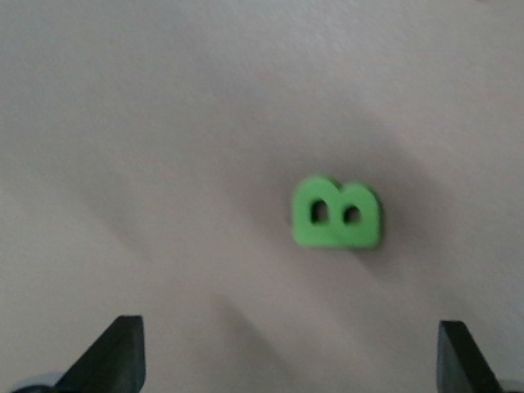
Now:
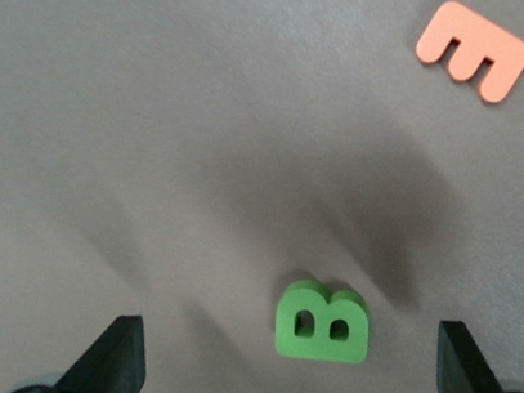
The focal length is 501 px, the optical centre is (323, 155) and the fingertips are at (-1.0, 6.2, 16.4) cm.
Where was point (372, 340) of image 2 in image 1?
[384, 226]
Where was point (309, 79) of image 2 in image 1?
out of view
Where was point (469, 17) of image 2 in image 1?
out of view
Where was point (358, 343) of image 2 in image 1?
[371, 227]
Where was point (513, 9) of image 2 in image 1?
out of view
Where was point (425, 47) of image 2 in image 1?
out of view
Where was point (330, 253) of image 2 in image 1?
[339, 149]
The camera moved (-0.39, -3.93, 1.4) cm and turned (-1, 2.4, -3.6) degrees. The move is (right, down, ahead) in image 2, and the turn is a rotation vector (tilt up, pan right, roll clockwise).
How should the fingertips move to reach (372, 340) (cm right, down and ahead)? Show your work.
Match in image 1: (384, 226)
Lens distortion: small
Without the rotation = (384, 226) rotated by (1, -2.4, 3.6) degrees = (358, 220)
Shift in y = 220 - 340 = -120 px
Pixels from centre = 220 - 155 = 65 px
Depth = (focal length * move down - pixels from centre * move ahead) / shift = (501 * (-3.93) - 65 * 1.4) / (-120) = (-1968.93 - 91) / (-120) = -2059.93 / (-120) = 17.2 cm
Right of the camera = (x - centre x) * depth / focal length = (372 - 323) * 17.2 / 501 = 1.7 cm
Down from the camera = (y - centre y) * depth / focal length = (340 - 155) * 17.2 / 501 = 6.4 cm
From the fingertips = (right, down, depth) - fingertips = (1.7, 6.4, 17.2) - (-1.0, 6.2, 16.4) = (2.7, 0.2, 0.8) cm
Between the fingers? maybe
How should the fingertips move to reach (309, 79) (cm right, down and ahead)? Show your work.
Match in image 1: out of view, so can't triangulate
Depth by eye ~ 16.7 cm
Right of the camera = (x - centre x) * depth / focal length = (309 - 323) * 16.7 / 501 = -0.5 cm
Down from the camera = (y - centre y) * depth / focal length = (79 - 155) * 16.7 / 501 = -2.5 cm
From the fingertips = (right, down, depth) - fingertips = (-0.5, -2.5, 16.7) - (-1.0, 6.2, 16.4) = (0.5, -8.7, 0.3) cm
Between the fingers? no
